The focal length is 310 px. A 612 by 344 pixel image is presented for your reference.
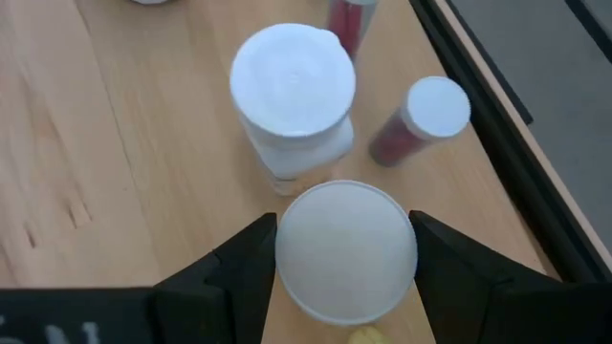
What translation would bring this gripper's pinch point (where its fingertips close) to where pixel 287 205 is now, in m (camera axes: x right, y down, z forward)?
(-0.024, -0.001, 0.063)

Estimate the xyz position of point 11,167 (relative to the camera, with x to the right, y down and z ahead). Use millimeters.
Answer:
(-202, -5, 207)

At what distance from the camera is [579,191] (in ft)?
3.726

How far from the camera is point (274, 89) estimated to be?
0.095m

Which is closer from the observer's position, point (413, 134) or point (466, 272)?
point (466, 272)

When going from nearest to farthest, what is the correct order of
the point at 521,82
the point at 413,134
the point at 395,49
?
the point at 413,134
the point at 395,49
the point at 521,82

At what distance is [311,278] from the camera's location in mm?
92

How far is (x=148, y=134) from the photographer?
0.174 metres

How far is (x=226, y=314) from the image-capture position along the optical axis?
0.065 metres

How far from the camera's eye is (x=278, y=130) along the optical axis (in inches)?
3.64

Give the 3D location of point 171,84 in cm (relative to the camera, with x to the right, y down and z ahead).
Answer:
(-8.2, -5.3, 18.1)

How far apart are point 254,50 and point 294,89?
1.8 cm

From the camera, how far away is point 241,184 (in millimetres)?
173

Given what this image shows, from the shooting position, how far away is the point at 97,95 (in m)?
0.222

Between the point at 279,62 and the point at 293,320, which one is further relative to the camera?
the point at 293,320

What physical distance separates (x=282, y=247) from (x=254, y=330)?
24mm

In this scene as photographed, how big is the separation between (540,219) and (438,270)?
0.178 metres

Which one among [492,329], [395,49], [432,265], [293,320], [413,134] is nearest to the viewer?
[492,329]

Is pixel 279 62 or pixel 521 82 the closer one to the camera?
pixel 279 62

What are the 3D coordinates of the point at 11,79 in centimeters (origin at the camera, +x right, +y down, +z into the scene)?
(-21.3, -6.8, 21.9)

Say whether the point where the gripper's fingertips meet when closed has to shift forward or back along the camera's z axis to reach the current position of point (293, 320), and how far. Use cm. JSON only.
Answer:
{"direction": "forward", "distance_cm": 5.2}

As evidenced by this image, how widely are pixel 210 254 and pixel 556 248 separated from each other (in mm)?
232

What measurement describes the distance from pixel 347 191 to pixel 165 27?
16.6 cm

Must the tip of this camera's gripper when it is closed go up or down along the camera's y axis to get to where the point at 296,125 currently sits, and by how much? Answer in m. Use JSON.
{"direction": "up", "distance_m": 0.033}

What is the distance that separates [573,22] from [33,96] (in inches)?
70.82

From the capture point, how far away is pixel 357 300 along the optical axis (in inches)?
3.54

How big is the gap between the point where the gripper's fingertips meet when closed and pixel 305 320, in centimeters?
7.9
